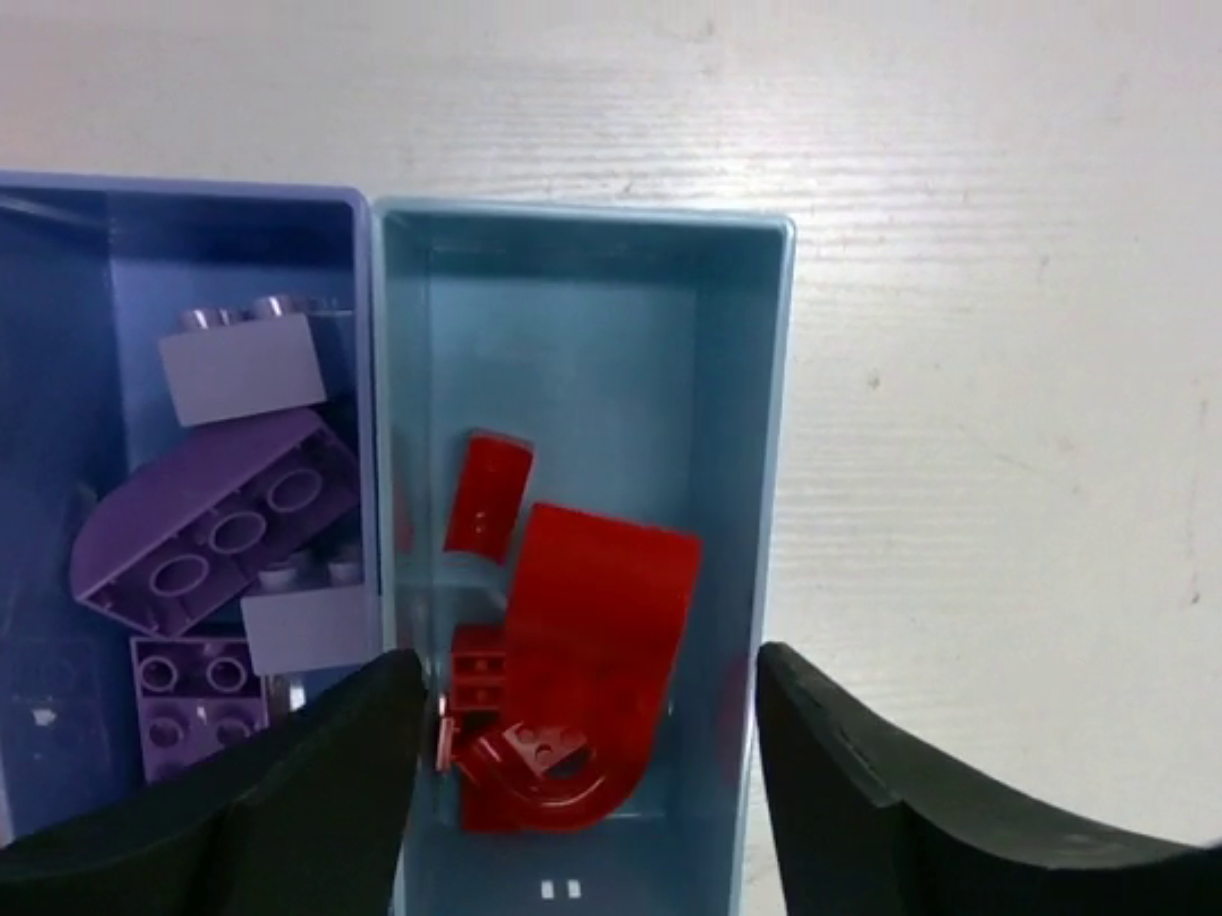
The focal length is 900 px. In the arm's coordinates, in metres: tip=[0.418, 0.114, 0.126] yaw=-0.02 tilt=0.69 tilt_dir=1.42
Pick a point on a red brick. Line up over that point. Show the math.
Red brick: pixel (592, 624)
Going straight down, the gripper lands at: (568, 581)
Gap right in the image: about 0.006 m
Gap up in the image: about -0.012 m
Image right, in the arm's axes = (cos(yaw), sin(yaw)) = (cos(-0.02), sin(-0.02)) = (1.000, -0.020)
Image up, in the arm's axes = (-sin(yaw), cos(yaw)) = (0.020, 1.000)
Move = gap right * image right + gap up * image up = 0.006 * (1.000, -0.020) + (-0.012) * (0.020, 1.000) = (0.006, -0.012) m
Goal = tip + move = (0.418, 0.114) + (0.006, -0.012) = (0.424, 0.102) m
Length of the move = sqrt(0.006^2 + (-0.012)^2) = 0.013 m
Lined up already (within 0.02 m)? 0.013 < 0.02, so yes
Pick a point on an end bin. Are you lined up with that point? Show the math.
End bin: pixel (672, 341)
Going straight down, the gripper lands at: (568, 581)
Gap right in the image: about 0.029 m
Gap up in the image: about 0.056 m
Image right, in the arm's axes = (cos(yaw), sin(yaw)) = (cos(-0.02), sin(-0.02)) = (1.000, -0.020)
Image up, in the arm's axes = (-sin(yaw), cos(yaw)) = (0.020, 1.000)
Move = gap right * image right + gap up * image up = 0.029 * (1.000, -0.020) + 0.056 * (0.020, 1.000) = (0.030, 0.055) m
Goal = tip + move = (0.418, 0.114) + (0.030, 0.055) = (0.448, 0.169) m
Length of the move = sqrt(0.030^2 + 0.055^2) = 0.063 m
Lined up (within 0.02 m)? 0.063 >= 0.02, so no
